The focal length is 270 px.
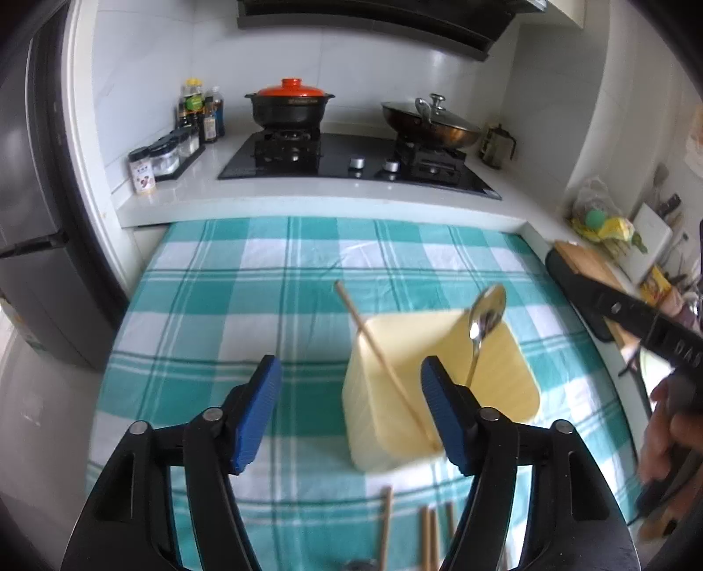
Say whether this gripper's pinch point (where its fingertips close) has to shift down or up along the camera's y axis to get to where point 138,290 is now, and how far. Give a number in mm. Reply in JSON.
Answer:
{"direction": "up", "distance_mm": 35}

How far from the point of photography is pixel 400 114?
0.62 meters

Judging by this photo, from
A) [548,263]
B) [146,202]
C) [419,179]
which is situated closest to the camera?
[146,202]

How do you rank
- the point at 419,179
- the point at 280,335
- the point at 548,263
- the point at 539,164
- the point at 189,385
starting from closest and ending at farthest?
1. the point at 189,385
2. the point at 280,335
3. the point at 548,263
4. the point at 419,179
5. the point at 539,164

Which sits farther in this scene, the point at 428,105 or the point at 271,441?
the point at 428,105

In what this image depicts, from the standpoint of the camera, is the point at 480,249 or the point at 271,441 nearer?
the point at 271,441

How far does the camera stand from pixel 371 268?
470 mm

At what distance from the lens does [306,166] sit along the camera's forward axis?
618 millimetres

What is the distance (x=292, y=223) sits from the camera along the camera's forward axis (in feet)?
1.71

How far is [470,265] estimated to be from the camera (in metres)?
0.52

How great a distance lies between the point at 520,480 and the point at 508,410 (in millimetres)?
140

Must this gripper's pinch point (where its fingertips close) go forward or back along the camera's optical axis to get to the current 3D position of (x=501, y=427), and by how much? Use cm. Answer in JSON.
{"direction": "back", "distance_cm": 6.3}

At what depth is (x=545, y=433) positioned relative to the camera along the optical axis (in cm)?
6.5

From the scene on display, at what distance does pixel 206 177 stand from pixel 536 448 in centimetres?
71.4

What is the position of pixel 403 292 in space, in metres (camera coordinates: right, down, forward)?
(0.088, 0.003, 0.438)

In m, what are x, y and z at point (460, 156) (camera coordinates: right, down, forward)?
(0.345, -0.418, 0.717)

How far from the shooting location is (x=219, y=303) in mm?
379

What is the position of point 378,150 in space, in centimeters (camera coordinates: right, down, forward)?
(9.3, -44.5, 77.6)

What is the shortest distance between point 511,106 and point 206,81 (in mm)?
1210

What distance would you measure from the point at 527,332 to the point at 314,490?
0.42m

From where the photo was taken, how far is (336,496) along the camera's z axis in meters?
0.22

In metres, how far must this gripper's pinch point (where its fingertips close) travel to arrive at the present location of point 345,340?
0.23

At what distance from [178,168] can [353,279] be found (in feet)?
1.86

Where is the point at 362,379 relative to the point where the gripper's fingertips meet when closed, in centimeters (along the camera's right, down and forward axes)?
(1.0, 3.4, 7.3)

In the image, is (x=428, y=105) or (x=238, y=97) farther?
(x=238, y=97)

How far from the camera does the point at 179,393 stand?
0.27 metres

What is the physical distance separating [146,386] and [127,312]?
151 mm
